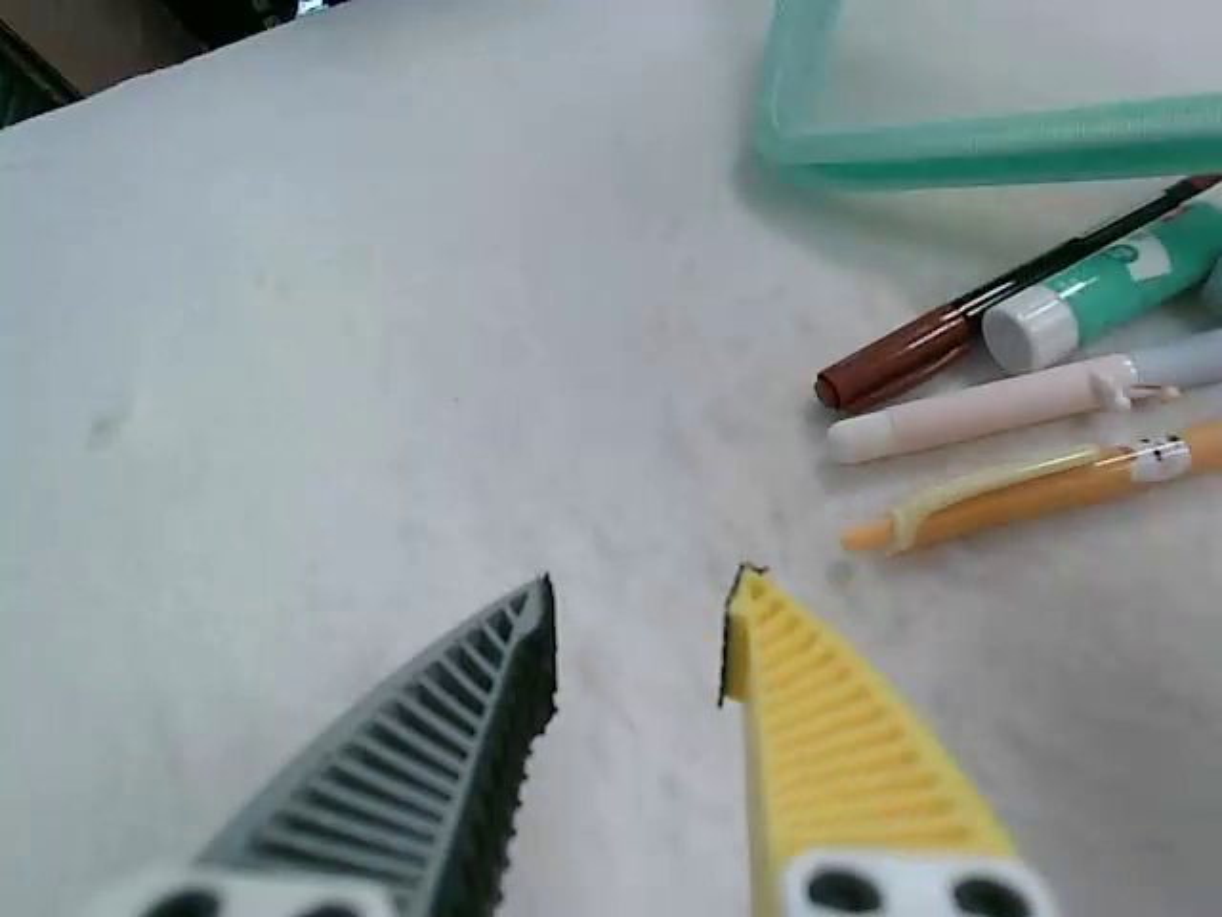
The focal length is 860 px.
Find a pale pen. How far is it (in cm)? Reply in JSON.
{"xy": [984, 409], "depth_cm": 20.4}
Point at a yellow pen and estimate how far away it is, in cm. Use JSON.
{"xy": [1041, 490], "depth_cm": 19.0}
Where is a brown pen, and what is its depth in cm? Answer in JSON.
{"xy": [917, 344], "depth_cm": 21.6}
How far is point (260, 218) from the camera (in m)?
0.333
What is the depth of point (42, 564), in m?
0.258
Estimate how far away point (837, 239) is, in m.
0.260
